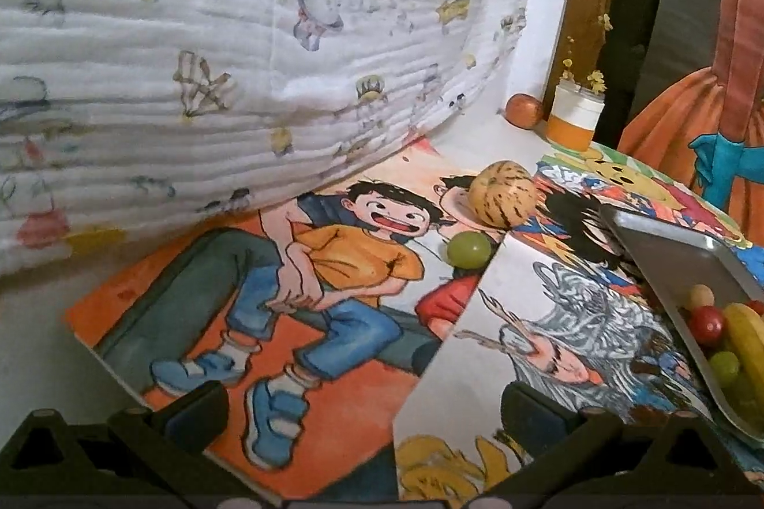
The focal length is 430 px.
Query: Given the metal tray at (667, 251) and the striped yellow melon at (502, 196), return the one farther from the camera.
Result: The metal tray.
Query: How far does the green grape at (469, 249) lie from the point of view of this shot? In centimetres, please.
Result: 26.0 cm.
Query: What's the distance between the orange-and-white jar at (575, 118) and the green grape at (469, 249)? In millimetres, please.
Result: 458 mm.
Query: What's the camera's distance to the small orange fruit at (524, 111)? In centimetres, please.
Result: 62.4 cm.
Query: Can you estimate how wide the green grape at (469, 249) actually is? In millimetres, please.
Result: 32 mm.
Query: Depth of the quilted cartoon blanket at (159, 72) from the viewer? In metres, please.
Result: 0.141 m.
